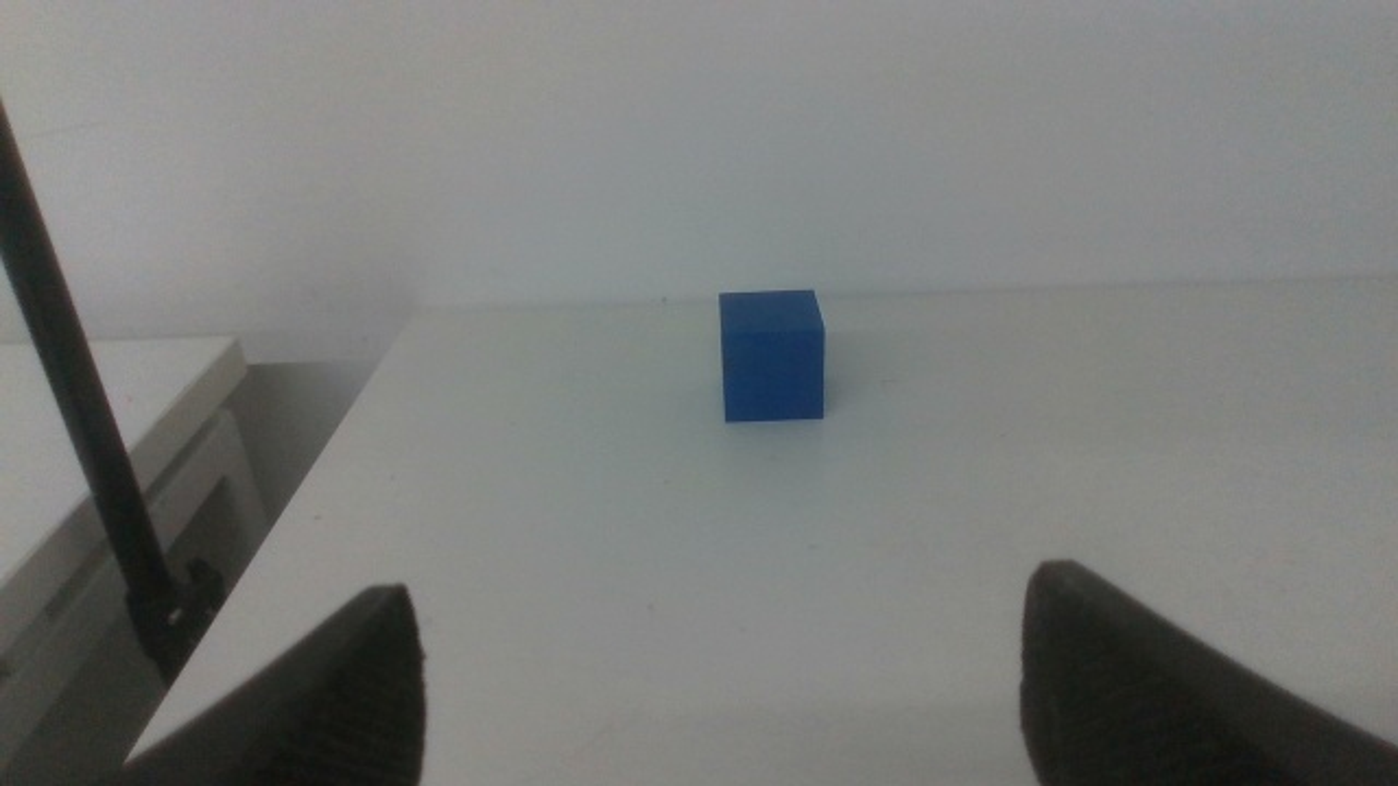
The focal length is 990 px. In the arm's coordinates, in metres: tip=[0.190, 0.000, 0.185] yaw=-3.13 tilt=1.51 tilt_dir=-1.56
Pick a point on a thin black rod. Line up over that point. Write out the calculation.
Thin black rod: at (88, 415)
Going straight down, the gripper lands: below the image
Gap right in the image ≈ -0.287 m
Gap up in the image ≈ 0.320 m
Image right, in the arm's axes = (cos(yaw), sin(yaw)) = (cos(-3.13), sin(-3.13)) = (-1.000, -0.012)
Image up, in the arm's axes = (-sin(yaw), cos(yaw)) = (0.012, -1.000)
Move = gap right · image right + gap up · image up = -0.287 · (-1.000, -0.012) + 0.320 · (0.012, -1.000) = (0.291, -0.317) m
Target = tip + move = (0.190, 0.000) + (0.291, -0.317) = (0.481, -0.317) m
Distance to move = √(0.291² + (-0.317)²) = 0.430 m
Already lined up (within 0.02 m)? 0.430 ≥ 0.02, so no
